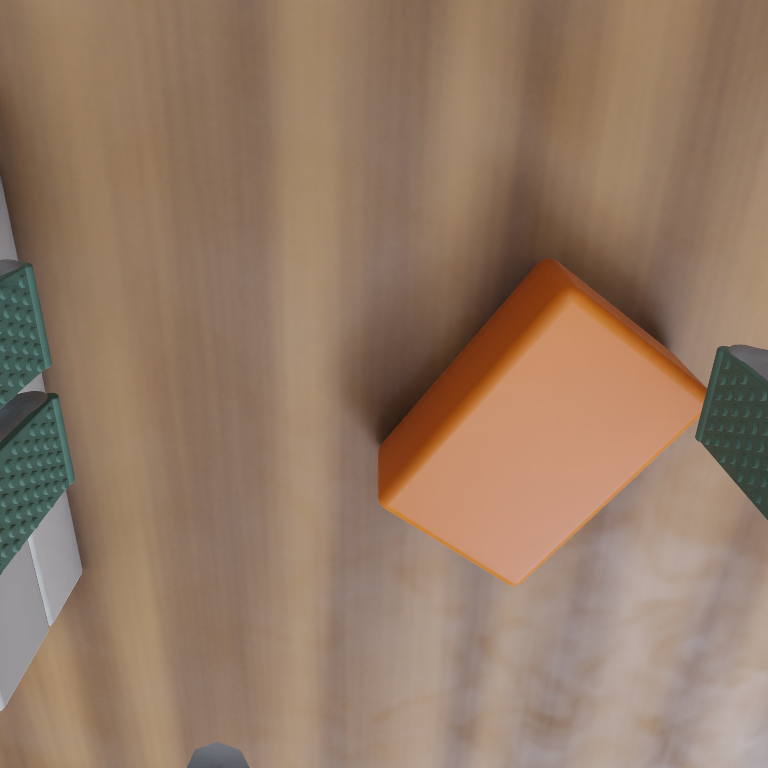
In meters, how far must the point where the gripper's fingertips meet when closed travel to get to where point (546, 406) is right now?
0.054

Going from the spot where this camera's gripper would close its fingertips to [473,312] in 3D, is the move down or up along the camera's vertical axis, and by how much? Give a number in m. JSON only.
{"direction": "up", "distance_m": 0.024}

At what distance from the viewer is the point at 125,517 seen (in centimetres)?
26.1

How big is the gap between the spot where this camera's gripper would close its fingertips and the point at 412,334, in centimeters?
5.7

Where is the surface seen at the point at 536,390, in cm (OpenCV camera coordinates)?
(4.4, 0.2, 19.9)

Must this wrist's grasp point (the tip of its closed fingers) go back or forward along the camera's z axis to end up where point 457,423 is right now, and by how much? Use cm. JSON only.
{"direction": "forward", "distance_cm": 2.8}

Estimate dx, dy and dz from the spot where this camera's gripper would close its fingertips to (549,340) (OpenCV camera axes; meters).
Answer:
(0.046, -0.012, 0.017)

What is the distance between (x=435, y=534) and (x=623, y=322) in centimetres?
8.7

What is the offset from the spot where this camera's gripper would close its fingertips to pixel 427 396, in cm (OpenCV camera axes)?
(1.5, 0.4, 5.5)

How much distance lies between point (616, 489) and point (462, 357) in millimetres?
63

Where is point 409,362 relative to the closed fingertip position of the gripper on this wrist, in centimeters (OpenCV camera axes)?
(0.9, -0.8, 5.8)

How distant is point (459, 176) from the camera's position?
20.7 centimetres

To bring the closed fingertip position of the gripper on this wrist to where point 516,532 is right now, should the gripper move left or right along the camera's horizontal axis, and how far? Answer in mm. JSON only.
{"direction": "right", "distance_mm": 43}

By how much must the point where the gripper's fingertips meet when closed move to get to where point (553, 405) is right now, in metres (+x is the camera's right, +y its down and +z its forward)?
(0.050, 0.006, 0.025)

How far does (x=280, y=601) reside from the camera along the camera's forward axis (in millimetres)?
279

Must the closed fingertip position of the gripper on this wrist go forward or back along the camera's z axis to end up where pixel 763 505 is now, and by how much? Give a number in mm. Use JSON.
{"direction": "back", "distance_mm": 25}

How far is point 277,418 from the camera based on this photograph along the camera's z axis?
0.242 m

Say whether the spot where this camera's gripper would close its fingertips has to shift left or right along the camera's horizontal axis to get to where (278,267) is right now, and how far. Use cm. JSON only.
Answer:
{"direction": "left", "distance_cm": 3.3}

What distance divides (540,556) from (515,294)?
0.085 metres

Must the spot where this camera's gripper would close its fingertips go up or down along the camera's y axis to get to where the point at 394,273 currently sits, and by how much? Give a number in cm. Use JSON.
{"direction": "up", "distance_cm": 3.5}
